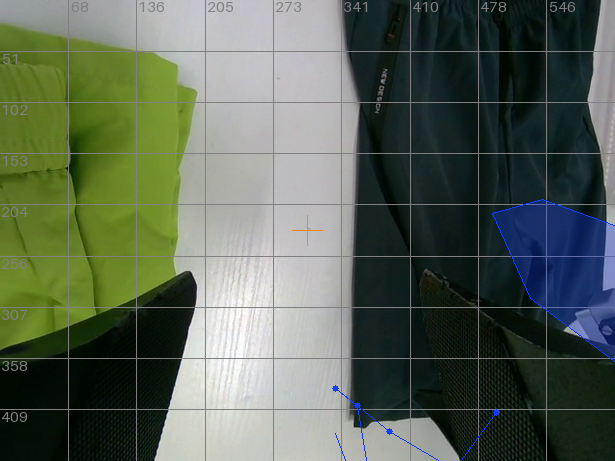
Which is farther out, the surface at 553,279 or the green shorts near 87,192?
Farther: the surface at 553,279

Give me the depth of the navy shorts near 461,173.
Depth: 37.8 cm.

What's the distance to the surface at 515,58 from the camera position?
About 40.9 cm from the camera.

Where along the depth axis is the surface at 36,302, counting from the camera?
Somewhere near 18.9 cm.

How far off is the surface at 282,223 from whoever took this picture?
29.7 cm from the camera.

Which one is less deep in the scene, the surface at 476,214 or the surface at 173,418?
The surface at 173,418 is closer to the camera.

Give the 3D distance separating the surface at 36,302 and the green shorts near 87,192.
My estimate is 6.0 cm.

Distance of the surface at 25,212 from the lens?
I'd estimate 17.7 cm.

